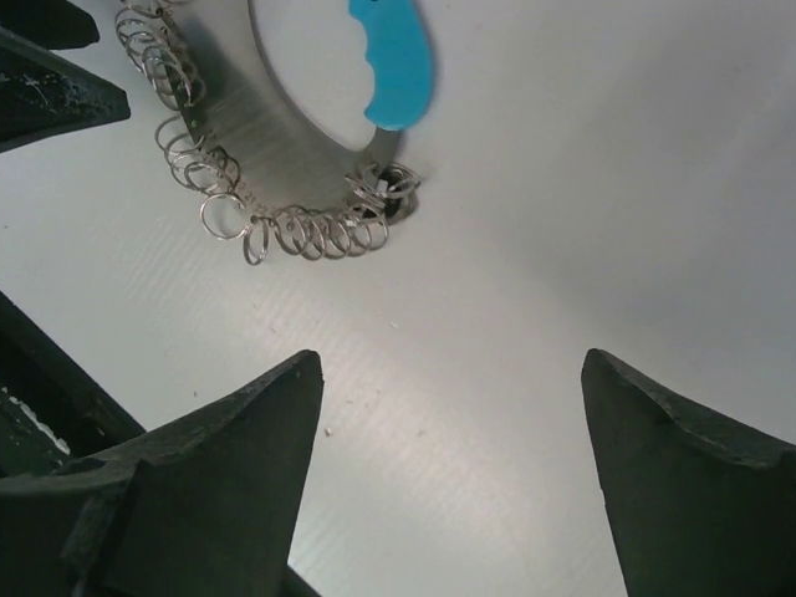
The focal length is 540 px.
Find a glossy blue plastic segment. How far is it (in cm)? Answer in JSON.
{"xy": [399, 56], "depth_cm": 23.3}
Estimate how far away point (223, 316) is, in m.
0.264
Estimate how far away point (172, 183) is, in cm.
26.6
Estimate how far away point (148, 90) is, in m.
0.265
